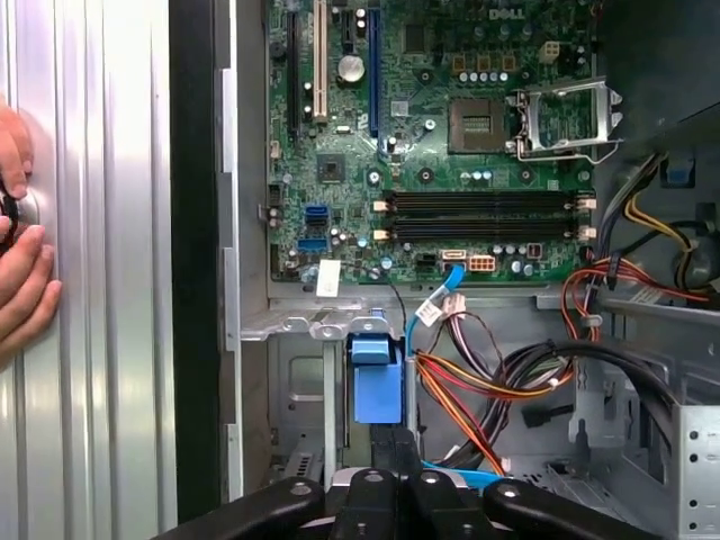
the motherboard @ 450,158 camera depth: 0.337 metres
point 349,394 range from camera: 0.204 metres
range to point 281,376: 0.358 metres
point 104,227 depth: 0.363 metres
